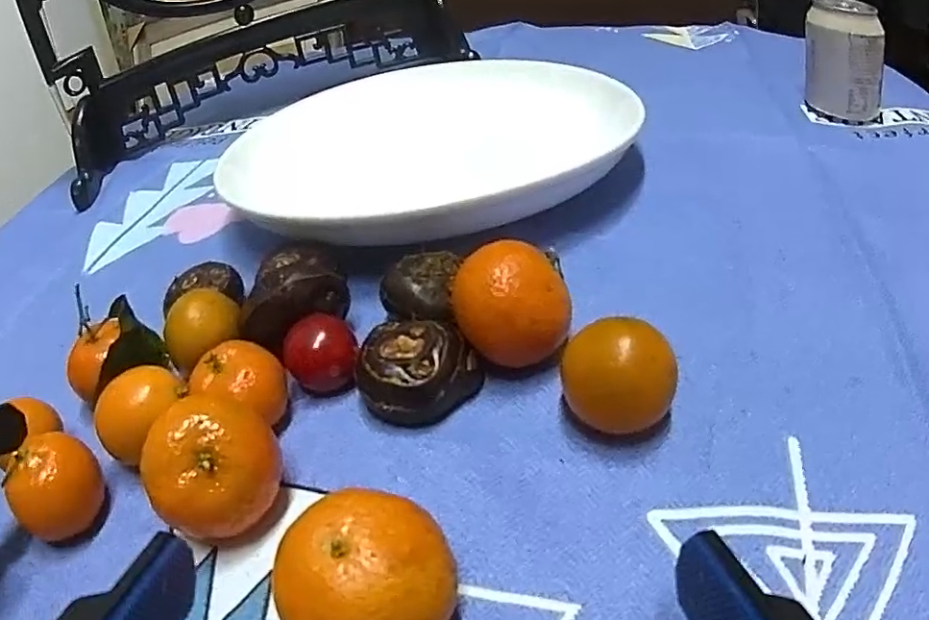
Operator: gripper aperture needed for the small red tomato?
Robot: I'd estimate 28 millimetres.
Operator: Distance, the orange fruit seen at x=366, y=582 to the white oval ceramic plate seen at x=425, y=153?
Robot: I get 295 millimetres.
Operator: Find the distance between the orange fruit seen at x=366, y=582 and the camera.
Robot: Around 125 millimetres.
